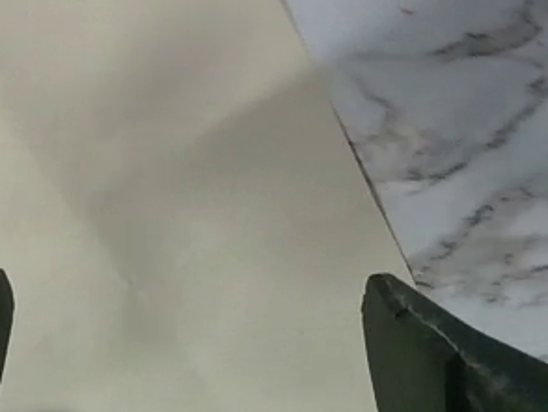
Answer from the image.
> What depth does the camera see the spot at (466, 362) at in m?
0.097 m
> What depth does the camera see the spot at (30, 379) at in m?
0.211 m
> What depth does the camera see the spot at (301, 289) at in m?
0.198 m
> What depth does the camera see the spot at (520, 299) at in m?
0.183 m
